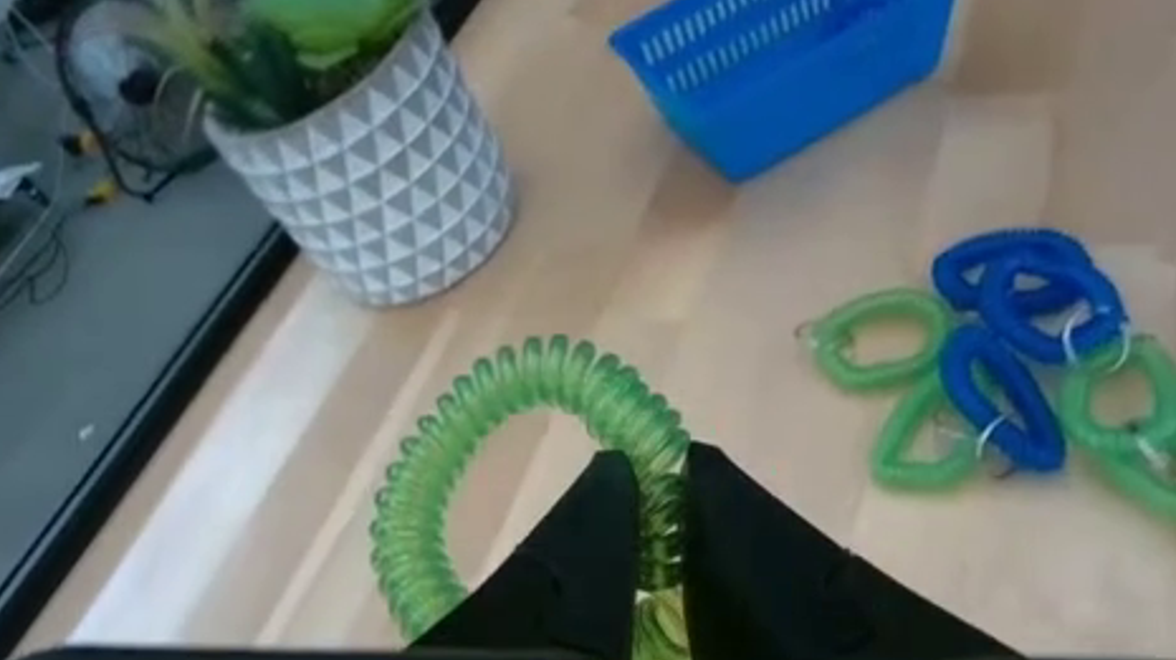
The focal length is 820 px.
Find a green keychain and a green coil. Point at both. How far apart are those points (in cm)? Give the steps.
Green keychain: at (911, 304), depth ≈ 34.2 cm
Green coil: at (557, 372), depth ≈ 11.7 cm
Offset in the image plane ≈ 15.1 cm
Depth offset = 34.2 − 11.7 = 22.5 cm
Distance = √(offset in the image plane² + depth offset²) = √(15.1² + 22.5²) = 27.1 cm
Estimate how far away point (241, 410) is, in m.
0.47
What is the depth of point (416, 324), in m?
0.46
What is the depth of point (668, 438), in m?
0.11
